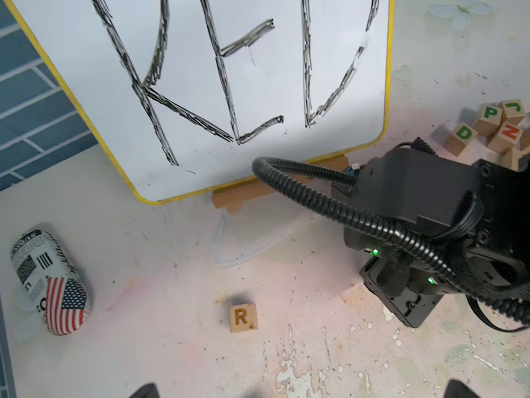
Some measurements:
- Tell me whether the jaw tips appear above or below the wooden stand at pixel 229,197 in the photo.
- Below.
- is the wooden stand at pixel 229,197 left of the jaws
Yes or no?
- Yes.
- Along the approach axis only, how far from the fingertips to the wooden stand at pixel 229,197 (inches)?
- 11.8 inches.
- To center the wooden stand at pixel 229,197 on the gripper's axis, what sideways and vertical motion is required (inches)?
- Left: 3.8 inches and down: 2.4 inches.
